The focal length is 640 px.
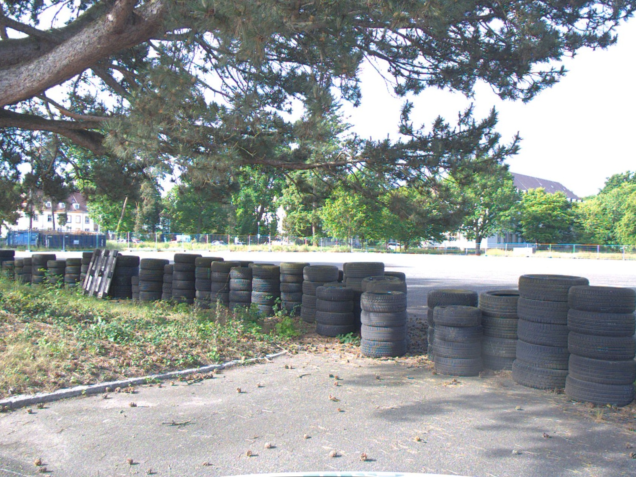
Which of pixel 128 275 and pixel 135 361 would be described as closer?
pixel 135 361

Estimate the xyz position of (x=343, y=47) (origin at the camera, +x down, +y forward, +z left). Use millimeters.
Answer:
(-1240, 4376, -176)

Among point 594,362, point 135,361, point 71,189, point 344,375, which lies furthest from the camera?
point 71,189

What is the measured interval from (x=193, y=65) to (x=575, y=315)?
441 cm

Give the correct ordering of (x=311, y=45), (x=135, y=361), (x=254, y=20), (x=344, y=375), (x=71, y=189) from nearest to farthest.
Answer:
(x=254, y=20) → (x=311, y=45) → (x=135, y=361) → (x=344, y=375) → (x=71, y=189)

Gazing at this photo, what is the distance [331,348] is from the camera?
362 inches

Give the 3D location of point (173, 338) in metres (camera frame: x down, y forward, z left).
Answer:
(1.20, 8.11, 1.82)

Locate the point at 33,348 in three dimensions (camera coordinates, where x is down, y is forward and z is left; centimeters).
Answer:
(115, 707, 312)

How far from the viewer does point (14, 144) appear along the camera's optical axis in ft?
48.6

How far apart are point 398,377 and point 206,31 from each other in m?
4.68

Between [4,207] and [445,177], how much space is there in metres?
10.9

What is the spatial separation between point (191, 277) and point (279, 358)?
6.23 meters

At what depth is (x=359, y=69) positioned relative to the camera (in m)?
4.32

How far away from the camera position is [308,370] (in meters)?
7.82

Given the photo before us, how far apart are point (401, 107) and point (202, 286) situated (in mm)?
5697

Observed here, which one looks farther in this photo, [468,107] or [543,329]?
[468,107]

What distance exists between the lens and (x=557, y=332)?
6.80 m

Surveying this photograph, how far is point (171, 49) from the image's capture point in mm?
5536

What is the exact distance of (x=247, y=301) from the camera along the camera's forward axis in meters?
12.8

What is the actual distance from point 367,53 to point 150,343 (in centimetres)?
474

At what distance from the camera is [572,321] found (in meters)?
6.85

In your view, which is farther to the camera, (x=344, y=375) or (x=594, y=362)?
(x=344, y=375)

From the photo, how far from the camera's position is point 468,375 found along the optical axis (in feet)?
24.1
